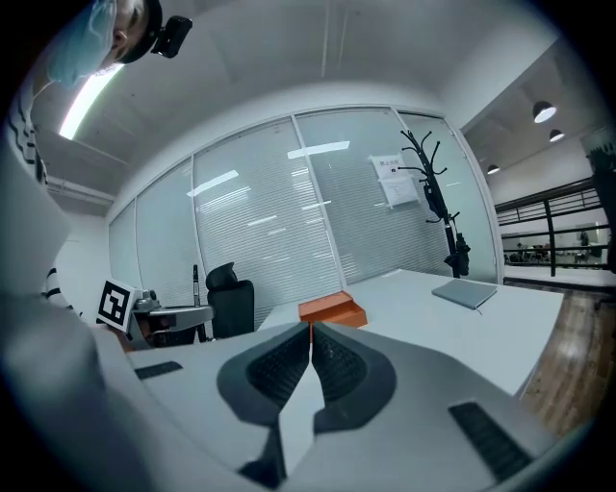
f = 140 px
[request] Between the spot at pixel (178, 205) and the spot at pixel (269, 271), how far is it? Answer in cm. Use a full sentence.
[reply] The straight-line distance between the spot at pixel (269, 271) and the spot at pixel (178, 205) is 110.3 cm.
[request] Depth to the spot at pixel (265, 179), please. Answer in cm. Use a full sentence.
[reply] In this image, the depth of the spot at pixel (265, 179) is roughly 108.1 cm.
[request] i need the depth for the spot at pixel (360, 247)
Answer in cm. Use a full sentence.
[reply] The camera sees the spot at pixel (360, 247) at a depth of 106.7 cm.
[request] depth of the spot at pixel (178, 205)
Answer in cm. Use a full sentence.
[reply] The range from the camera to the spot at pixel (178, 205) is 107.4 cm.
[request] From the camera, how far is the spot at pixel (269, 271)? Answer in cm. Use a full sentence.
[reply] The distance between the lens and the spot at pixel (269, 271) is 105.7 cm.
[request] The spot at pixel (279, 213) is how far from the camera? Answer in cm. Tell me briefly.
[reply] The depth of the spot at pixel (279, 213) is 107.1 cm.
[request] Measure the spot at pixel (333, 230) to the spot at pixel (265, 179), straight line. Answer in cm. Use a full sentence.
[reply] The spot at pixel (265, 179) lies at a distance from the spot at pixel (333, 230) of about 68.2 cm.
